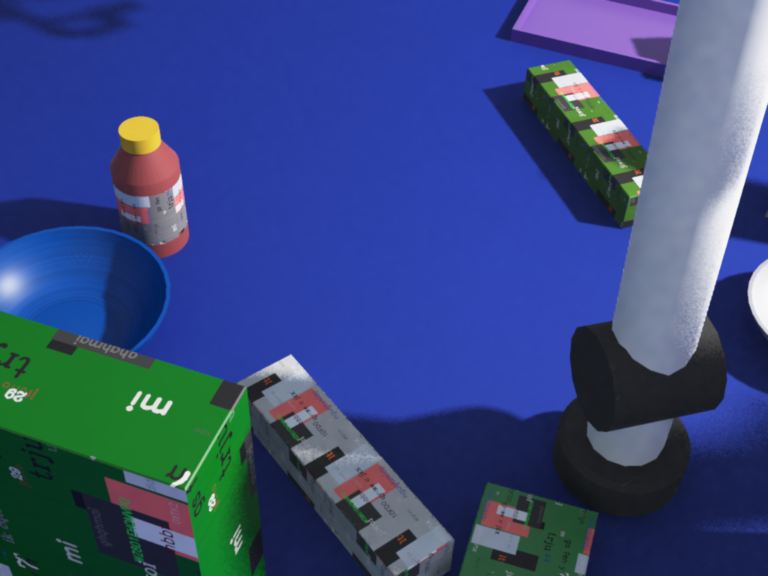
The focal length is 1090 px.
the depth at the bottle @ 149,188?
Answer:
82.9 cm
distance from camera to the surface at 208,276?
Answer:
86.9 cm
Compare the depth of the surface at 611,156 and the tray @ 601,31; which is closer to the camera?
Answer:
the surface at 611,156
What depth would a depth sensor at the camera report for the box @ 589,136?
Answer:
95.2 cm
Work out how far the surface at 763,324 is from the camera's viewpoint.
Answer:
80.3 cm
